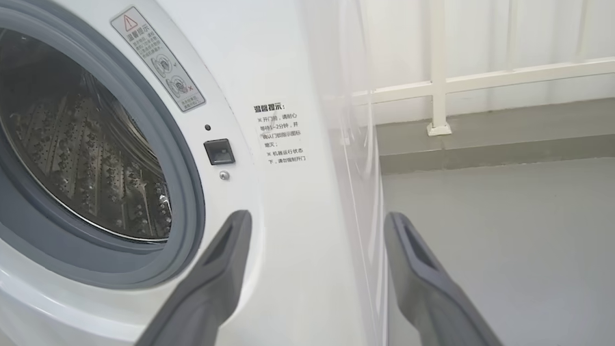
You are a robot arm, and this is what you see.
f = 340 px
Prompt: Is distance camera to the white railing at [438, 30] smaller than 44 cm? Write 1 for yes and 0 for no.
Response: 0

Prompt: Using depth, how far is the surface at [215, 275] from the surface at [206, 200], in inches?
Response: I'd say 9.5 in.

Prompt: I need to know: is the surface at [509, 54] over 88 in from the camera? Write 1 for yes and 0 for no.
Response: 0

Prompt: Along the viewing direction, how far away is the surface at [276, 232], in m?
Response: Approximately 0.285 m.

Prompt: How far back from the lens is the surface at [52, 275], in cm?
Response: I'd estimate 42.7 cm.

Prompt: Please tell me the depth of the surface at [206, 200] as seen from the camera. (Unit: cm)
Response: I'd say 31.0 cm.

